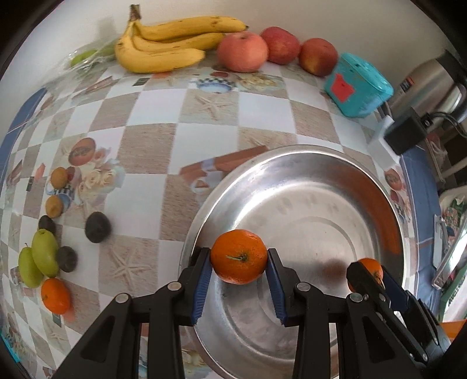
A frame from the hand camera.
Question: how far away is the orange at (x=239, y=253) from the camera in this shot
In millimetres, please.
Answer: Approx. 99 millimetres

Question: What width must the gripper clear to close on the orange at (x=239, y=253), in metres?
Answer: Approx. 0.034 metres

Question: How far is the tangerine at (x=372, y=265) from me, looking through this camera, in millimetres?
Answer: Approx. 117 millimetres

